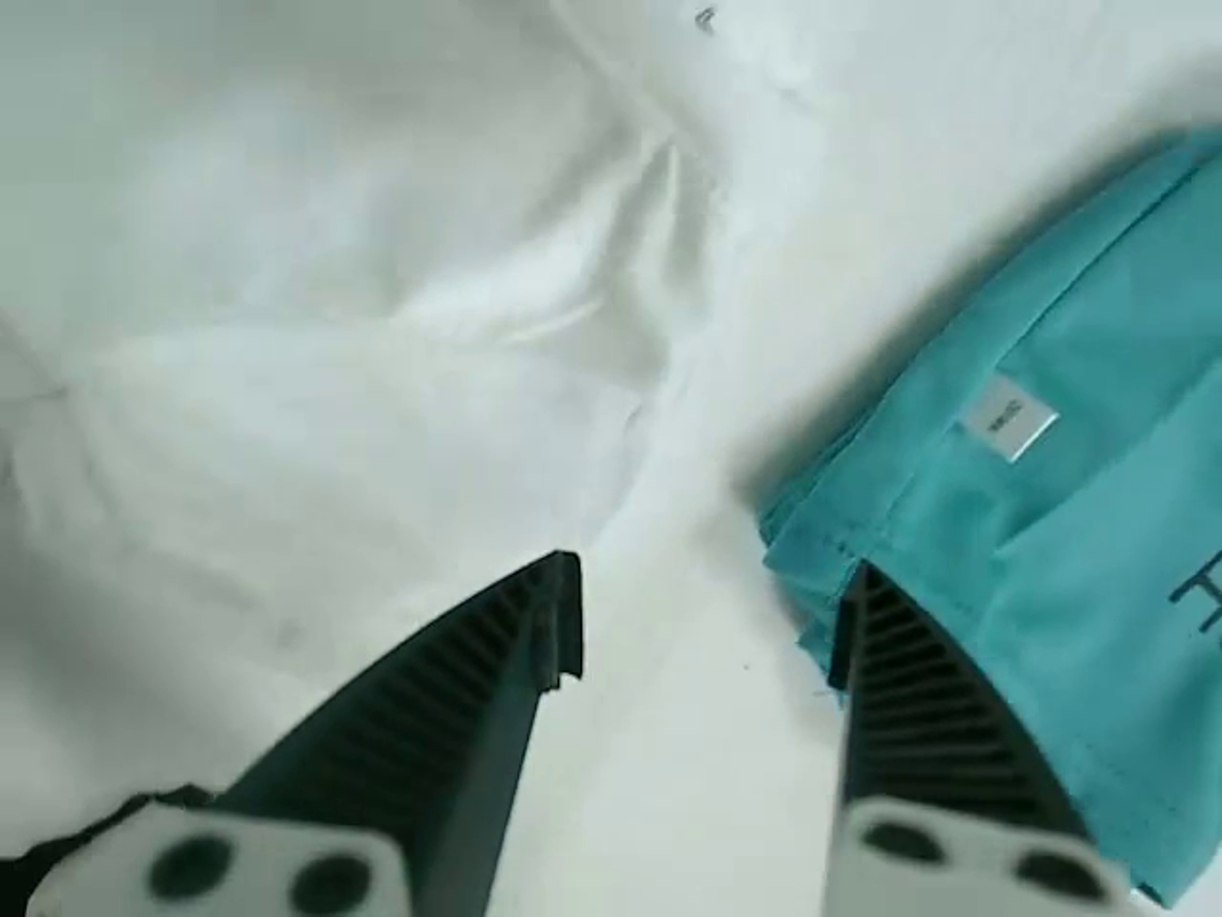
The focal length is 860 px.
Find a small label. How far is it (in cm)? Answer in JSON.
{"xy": [1007, 419], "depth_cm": 18.5}
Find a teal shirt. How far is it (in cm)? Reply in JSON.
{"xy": [1032, 497], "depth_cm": 19.2}
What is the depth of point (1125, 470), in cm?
18.7
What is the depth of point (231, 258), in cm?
19.2
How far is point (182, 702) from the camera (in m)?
0.240
